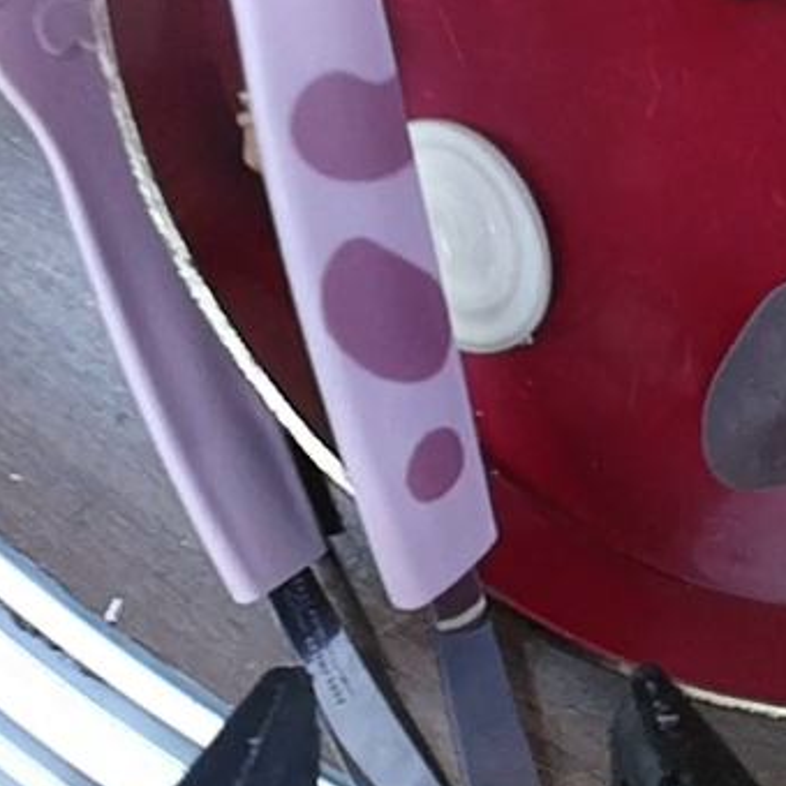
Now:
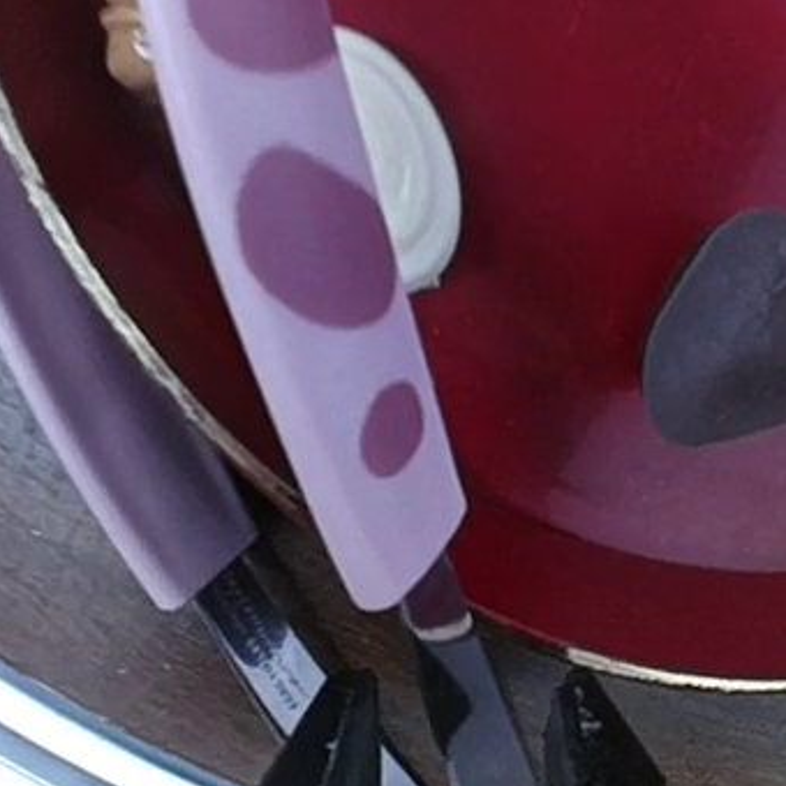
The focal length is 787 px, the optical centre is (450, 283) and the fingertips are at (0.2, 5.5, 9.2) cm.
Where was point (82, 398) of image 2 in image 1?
[192, 425]
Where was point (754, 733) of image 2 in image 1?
out of view
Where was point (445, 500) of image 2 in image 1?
[477, 525]
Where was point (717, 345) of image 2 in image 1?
[774, 398]
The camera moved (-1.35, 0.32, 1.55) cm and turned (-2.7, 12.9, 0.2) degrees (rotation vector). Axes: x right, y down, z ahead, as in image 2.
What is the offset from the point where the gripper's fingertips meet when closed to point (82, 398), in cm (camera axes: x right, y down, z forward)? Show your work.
Same point in image 1: (192, 425)
Lens distortion: too large to triangulate
Depth by eye ~ 9.6 cm
Right of the camera ~ -4.9 cm
Down from the camera ~ 1.5 cm
Offset = (right, down, depth) - fingertips = (-4.9, 1.5, 9.6) - (0.2, 5.5, 9.2) = (-5.1, -4.0, 0.4) cm
If I closed now, would that point be between the fingertips? no
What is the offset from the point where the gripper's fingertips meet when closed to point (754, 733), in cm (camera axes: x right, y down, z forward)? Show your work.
Same point in image 1: out of view, so can't triangulate
Depth by eye ~ 13.1 cm
Right of the camera ~ 6.1 cm
Down from the camera ~ 9.0 cm
Offset = (right, down, depth) - fingertips = (6.1, 9.0, 13.1) - (0.2, 5.5, 9.2) = (5.9, 3.5, 3.9) cm
If I closed now, would that point be between the fingertips? no
